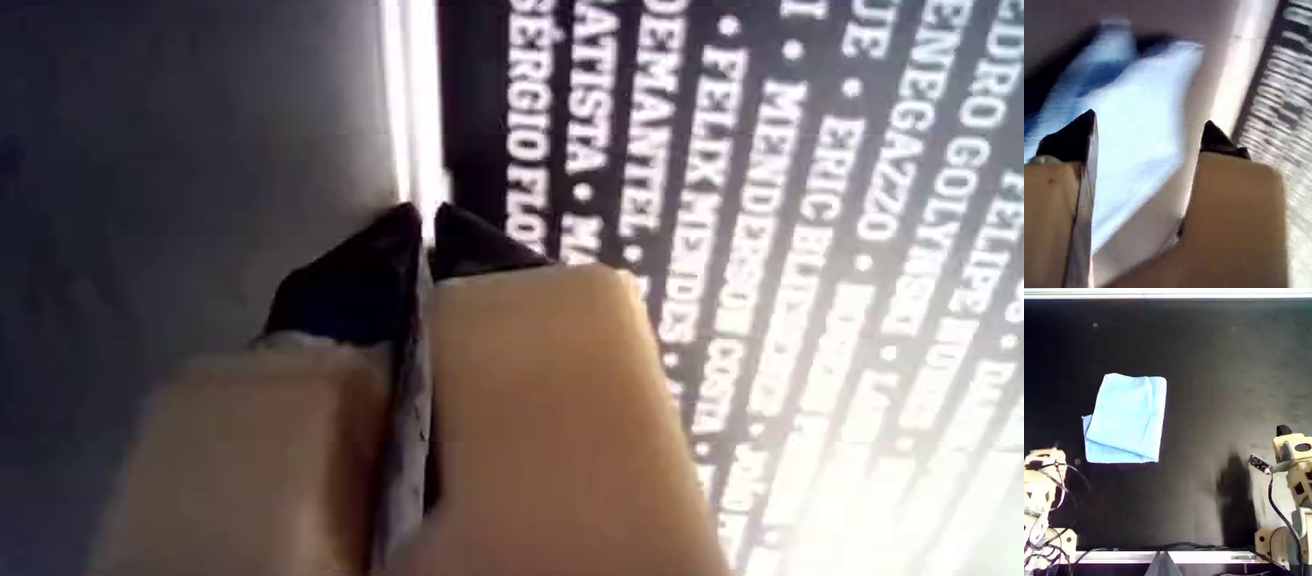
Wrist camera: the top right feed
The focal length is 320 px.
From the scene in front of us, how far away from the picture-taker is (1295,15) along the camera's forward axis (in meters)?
0.510

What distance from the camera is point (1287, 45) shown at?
21.41 inches

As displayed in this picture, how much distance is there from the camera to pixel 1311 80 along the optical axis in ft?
1.838

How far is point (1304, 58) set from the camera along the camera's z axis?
54.4 cm

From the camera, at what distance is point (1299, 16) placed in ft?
1.670

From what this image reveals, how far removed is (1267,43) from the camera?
555 mm

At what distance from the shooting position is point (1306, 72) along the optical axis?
0.557 m

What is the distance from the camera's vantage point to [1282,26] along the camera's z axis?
0.529 meters

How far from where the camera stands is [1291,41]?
0.536m
